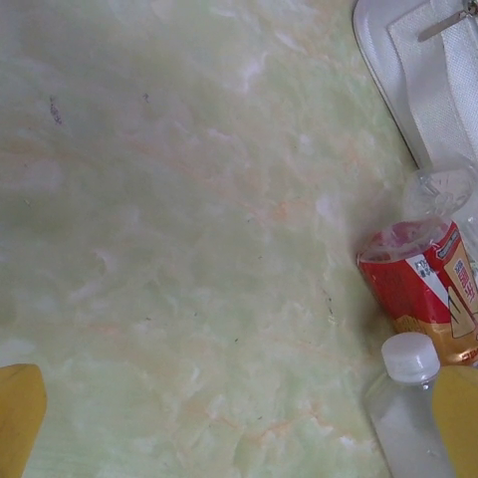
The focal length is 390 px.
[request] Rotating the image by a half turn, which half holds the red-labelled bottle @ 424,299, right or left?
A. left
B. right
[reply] A
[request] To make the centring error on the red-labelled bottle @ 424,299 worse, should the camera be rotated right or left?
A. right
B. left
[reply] B
